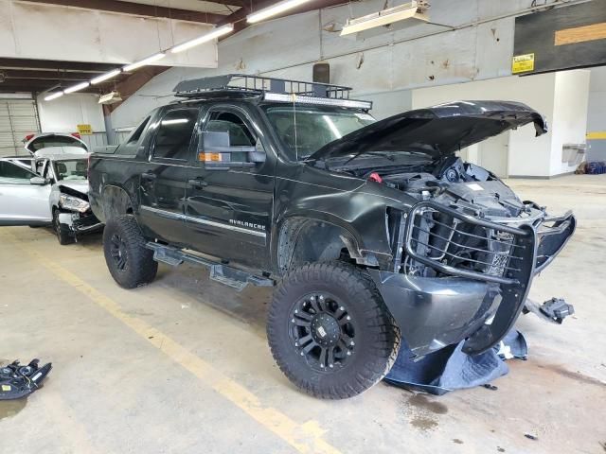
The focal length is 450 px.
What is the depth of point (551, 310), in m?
3.27
